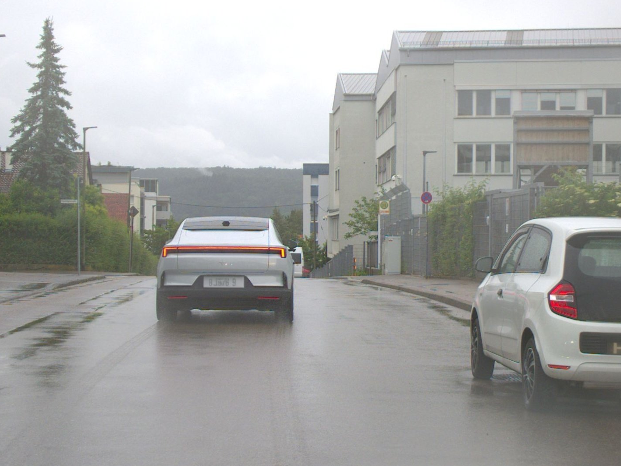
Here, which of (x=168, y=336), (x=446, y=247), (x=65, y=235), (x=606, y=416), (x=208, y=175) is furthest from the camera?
(x=65, y=235)

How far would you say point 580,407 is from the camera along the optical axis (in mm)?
11884

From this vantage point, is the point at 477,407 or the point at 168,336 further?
the point at 168,336

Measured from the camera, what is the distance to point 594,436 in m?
11.5

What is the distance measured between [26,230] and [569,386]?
52.9 m

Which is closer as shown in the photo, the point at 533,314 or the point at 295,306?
the point at 533,314

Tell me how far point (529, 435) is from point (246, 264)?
9.66 metres

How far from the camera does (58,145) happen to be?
66897 mm

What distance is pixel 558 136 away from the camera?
1806 inches

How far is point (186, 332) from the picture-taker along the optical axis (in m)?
20.4

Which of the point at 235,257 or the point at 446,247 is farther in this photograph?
the point at 446,247

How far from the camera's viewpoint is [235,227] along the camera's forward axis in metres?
21.0

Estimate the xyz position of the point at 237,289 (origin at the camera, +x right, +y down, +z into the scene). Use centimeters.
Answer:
(-100, 76, 2042)

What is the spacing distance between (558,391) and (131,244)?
65758 mm

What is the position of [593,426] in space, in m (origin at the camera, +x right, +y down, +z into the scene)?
(2.14, 1.45, 11.41)

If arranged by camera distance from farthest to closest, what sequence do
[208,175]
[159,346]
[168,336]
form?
[208,175] → [168,336] → [159,346]

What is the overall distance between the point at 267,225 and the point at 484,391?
763 centimetres

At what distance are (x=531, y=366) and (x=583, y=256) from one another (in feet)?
3.61

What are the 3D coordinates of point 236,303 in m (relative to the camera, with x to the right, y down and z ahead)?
(-1.01, 0.96, 20.47)

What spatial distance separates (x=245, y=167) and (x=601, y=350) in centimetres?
956

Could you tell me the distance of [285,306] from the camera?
20741 mm

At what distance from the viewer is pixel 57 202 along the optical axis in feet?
212

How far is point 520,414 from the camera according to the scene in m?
11.8
